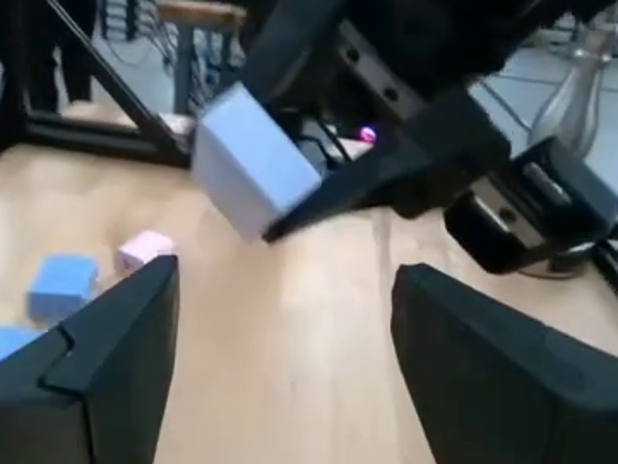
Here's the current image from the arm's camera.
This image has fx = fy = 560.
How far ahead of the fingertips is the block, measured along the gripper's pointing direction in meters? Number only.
0.044
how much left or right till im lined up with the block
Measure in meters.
left by 0.005
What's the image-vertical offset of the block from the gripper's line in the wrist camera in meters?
up by 0.006
